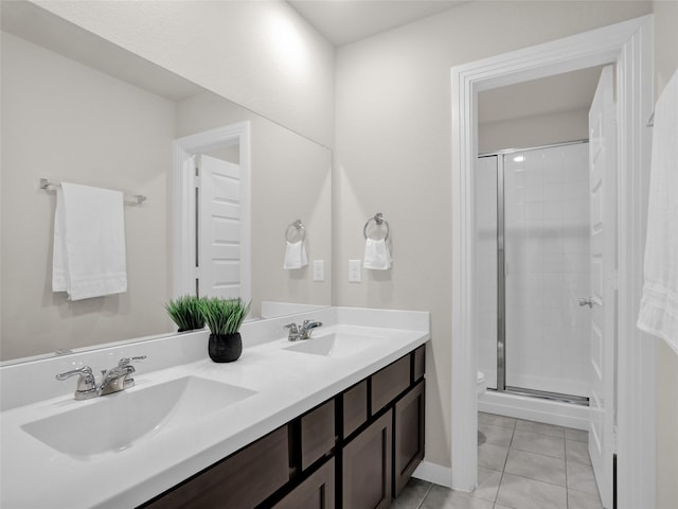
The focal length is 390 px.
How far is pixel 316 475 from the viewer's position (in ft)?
3.76

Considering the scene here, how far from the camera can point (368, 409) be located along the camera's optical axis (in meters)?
1.46

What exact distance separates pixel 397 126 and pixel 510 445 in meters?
2.06

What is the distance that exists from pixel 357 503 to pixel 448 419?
2.64 ft

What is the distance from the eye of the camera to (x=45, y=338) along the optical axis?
1089 mm

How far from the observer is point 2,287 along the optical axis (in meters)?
1.00

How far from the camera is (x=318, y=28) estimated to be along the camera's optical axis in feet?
7.34

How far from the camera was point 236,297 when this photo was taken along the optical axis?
1.68 metres

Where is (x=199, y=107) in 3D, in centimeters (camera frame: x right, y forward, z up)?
(-54, 151, 56)

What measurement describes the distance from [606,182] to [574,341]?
78.0 inches

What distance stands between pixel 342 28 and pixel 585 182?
2.31 m

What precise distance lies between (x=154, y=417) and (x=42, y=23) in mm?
1124

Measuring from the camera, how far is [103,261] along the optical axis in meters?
1.21

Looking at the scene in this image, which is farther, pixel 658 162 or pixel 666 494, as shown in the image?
pixel 666 494

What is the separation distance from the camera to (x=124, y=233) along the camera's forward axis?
128 centimetres

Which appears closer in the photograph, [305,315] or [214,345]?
[214,345]

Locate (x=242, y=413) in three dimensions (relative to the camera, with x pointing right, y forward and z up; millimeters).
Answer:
(-233, 946, -381)

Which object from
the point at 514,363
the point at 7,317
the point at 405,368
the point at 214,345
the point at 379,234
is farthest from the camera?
the point at 514,363

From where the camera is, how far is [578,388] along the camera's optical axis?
10.6 feet

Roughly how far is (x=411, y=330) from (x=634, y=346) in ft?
3.13

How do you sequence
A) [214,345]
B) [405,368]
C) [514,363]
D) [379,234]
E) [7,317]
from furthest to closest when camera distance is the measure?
[514,363]
[379,234]
[405,368]
[214,345]
[7,317]

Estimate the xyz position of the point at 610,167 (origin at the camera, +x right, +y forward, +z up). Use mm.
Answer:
(1208, 1749, 389)

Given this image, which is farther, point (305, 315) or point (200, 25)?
point (305, 315)
